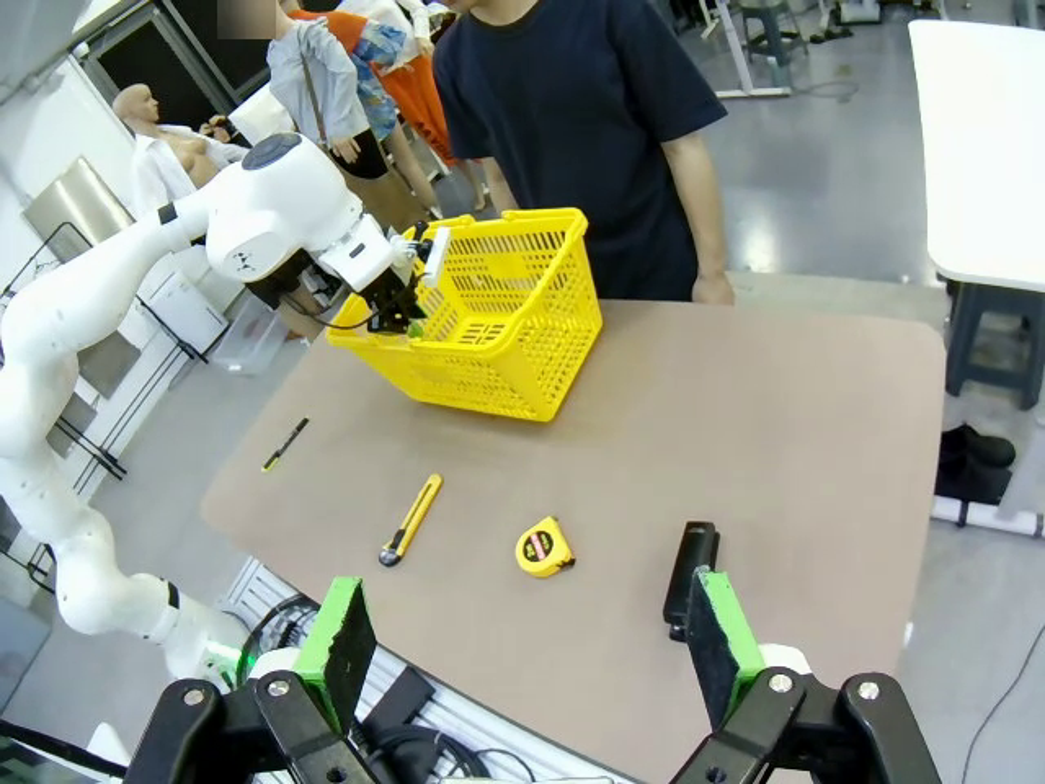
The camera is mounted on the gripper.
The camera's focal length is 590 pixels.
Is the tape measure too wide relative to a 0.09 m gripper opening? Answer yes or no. no
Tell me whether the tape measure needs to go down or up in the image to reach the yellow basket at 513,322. up
